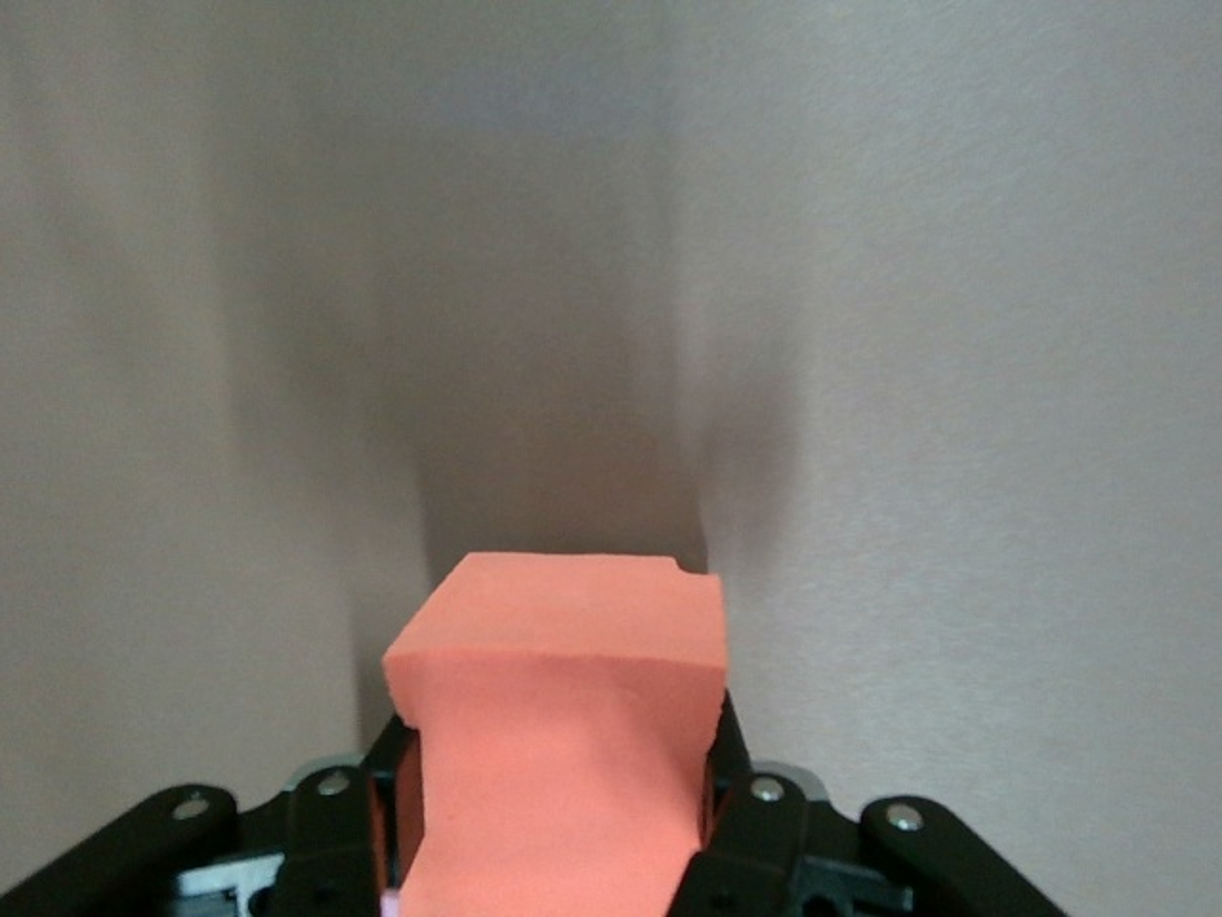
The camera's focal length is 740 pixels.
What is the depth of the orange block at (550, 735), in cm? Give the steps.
True span ≈ 5.1 cm
Endpoints: (421, 735), (713, 735)
Span in the image = 713 − 421 = 292 px
Depth = focal length × true span ÷ span in the image = 740 × 5.1 ÷ 292 = 12.9 cm
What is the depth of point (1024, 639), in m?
0.180
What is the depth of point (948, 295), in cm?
16.9
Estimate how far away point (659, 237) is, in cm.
17.6
